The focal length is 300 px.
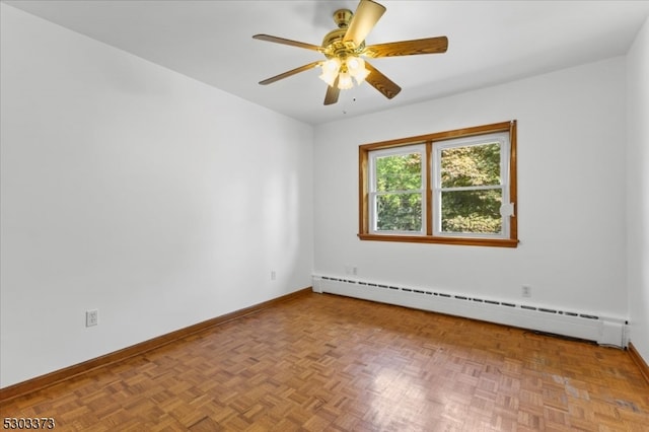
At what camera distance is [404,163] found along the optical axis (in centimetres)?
407

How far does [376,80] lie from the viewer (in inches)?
85.4

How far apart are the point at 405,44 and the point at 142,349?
3178 mm

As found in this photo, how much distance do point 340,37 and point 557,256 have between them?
9.52ft

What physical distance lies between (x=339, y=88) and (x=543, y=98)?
87.2 inches

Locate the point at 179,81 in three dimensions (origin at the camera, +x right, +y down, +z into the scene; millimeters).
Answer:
(-1444, -1342, 2949)

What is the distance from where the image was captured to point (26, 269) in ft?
6.70

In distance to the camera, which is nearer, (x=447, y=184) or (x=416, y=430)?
(x=416, y=430)

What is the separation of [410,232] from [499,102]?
1813 millimetres

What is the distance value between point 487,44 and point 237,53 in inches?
82.4

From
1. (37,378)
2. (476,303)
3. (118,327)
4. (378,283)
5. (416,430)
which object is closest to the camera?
(416,430)

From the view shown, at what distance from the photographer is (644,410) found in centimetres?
181

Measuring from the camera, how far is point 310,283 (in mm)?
4668

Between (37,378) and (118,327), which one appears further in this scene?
(118,327)

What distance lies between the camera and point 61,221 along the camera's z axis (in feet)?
7.20

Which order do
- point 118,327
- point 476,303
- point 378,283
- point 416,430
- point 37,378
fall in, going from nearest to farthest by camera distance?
1. point 416,430
2. point 37,378
3. point 118,327
4. point 476,303
5. point 378,283

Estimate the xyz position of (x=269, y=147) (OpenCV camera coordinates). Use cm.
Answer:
(-75, -92, 399)

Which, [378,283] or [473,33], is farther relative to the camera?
[378,283]

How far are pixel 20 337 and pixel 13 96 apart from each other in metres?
1.63

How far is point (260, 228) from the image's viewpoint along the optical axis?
385 centimetres

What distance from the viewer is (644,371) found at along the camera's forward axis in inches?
84.7

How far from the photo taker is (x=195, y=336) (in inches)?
117

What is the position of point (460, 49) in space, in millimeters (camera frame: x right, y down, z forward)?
(1158, -1416, 2506)
